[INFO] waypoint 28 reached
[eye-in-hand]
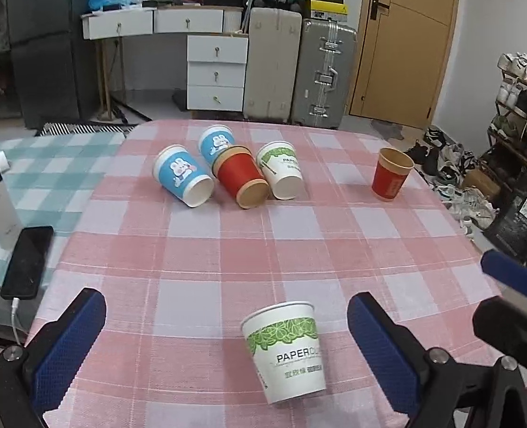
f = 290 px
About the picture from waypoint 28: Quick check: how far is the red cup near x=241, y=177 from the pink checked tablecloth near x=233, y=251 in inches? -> 4.6 inches
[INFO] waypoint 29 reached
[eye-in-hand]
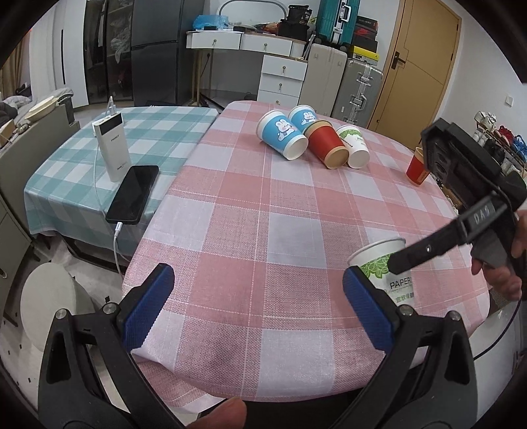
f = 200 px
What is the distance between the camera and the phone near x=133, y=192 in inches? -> 14.2 inches
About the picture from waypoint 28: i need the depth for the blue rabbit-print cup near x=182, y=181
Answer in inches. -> 16.3 inches
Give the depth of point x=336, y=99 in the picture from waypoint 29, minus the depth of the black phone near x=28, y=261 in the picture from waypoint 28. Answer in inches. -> 42.4 inches
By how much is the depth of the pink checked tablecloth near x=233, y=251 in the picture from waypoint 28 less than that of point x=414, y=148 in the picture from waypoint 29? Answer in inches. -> 66.9 inches
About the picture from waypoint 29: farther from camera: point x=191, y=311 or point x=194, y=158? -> point x=194, y=158
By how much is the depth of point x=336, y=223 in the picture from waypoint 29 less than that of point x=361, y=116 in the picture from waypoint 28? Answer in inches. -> 82.9 inches
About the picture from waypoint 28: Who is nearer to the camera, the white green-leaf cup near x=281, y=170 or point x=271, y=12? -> the white green-leaf cup near x=281, y=170
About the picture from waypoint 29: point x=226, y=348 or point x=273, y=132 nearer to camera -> point x=226, y=348
